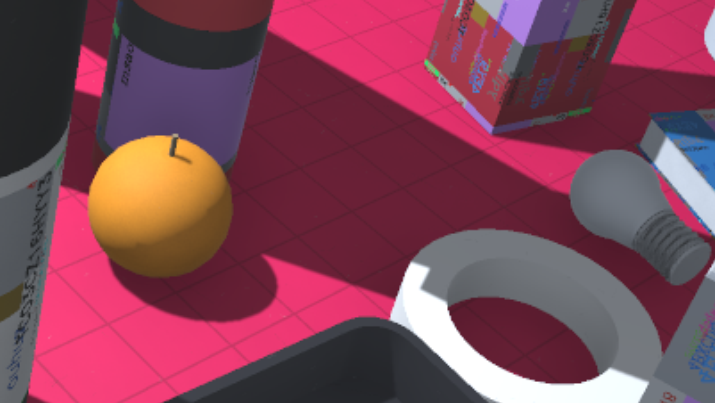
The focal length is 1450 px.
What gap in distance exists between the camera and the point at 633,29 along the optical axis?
89.5cm

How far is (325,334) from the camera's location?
57.0 centimetres

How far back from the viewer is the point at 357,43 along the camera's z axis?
80.5 centimetres

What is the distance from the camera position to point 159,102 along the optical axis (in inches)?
24.37

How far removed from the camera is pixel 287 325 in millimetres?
617
